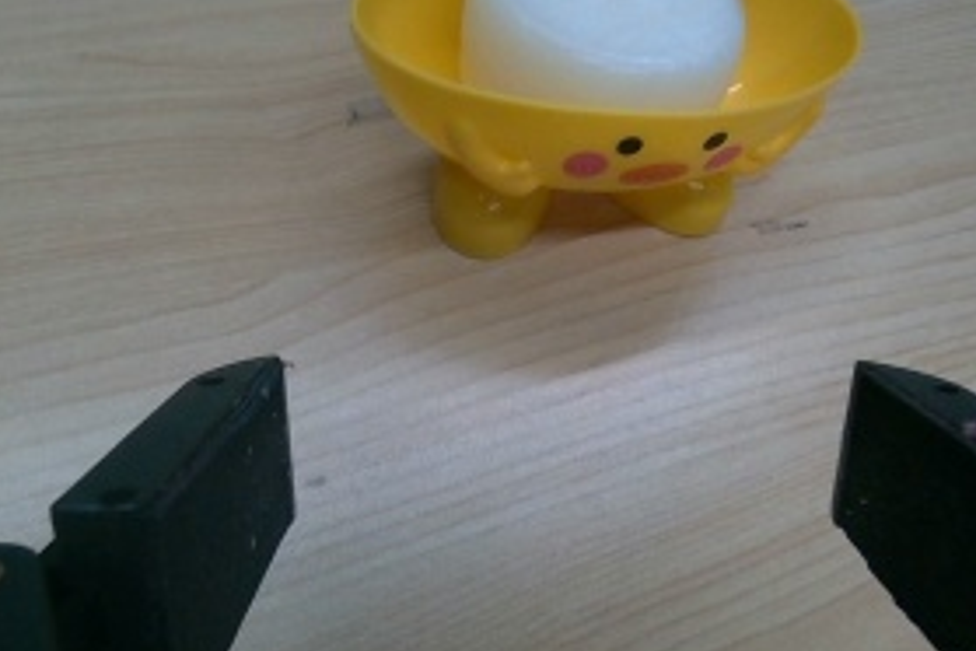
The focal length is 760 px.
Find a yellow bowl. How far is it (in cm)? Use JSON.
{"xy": [522, 145], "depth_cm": 16.4}
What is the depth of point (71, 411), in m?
0.17
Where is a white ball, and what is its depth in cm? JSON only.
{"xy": [606, 19], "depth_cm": 16.2}
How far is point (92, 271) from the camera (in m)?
0.18
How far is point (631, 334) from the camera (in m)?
0.20
